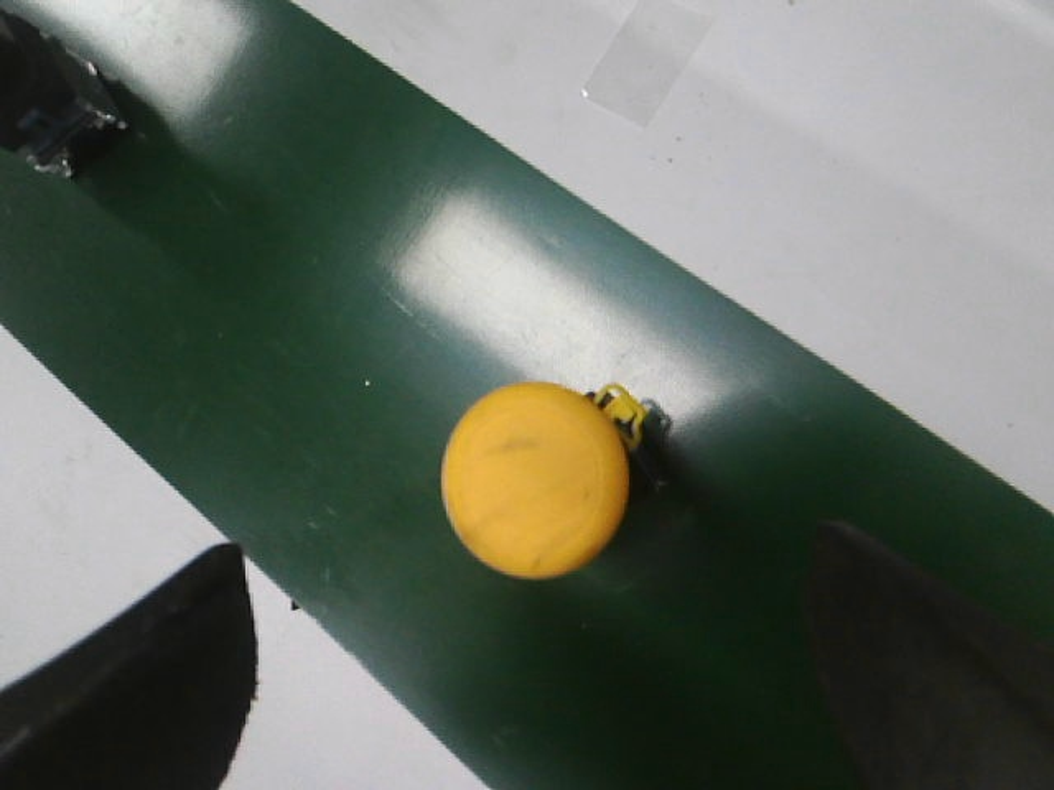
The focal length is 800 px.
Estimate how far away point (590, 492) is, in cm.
15.4
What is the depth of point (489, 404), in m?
0.164
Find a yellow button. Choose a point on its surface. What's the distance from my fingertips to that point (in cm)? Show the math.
Where the fingertips would meet: at (537, 596), depth ≈ 11.7 cm
Yellow button: at (536, 469), depth ≈ 15.6 cm
Forward = object depth - fingertip depth = 15.6 - 11.7 = 3.9 cm
Right of the fingertips ≈ 0.0 cm
Down from the fingertips ≈ -1.4 cm
Distance = sqrt(forward^2 + right^2 + down^2) = sqrt(3.9^2 + 0.0^2 + (-1.4)^2) = 4.1 cm
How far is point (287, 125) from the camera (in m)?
0.262
